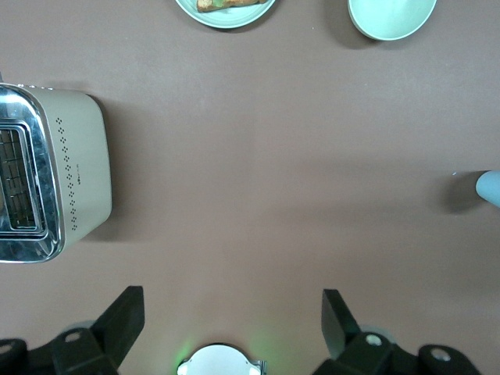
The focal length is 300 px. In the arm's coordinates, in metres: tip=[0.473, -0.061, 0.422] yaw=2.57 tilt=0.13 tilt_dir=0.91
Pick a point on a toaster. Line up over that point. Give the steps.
Toaster: at (55, 158)
Going straight down, the gripper lands at: (249, 176)
Offset right in the image ≈ -0.259 m
Offset up in the image ≈ 0.058 m
Image right, in the arm's axes = (cos(yaw), sin(yaw)) = (cos(2.57), sin(2.57)) = (-0.841, 0.541)
Image up, in the arm's axes = (-sin(yaw), cos(yaw)) = (-0.541, -0.841)
Move = offset right × image right + offset up × image up = -0.259 × (-0.841, 0.541) + 0.058 × (-0.541, -0.841) = (0.186, -0.189) m
Goal = tip + move = (0.473, -0.061) + (0.186, -0.189) = (0.659, -0.250) m
Length of the move = √(0.186² + (-0.189)²) = 0.265 m
Lined up before the move (within 0.02 m)? 0.265 ≥ 0.02, so no
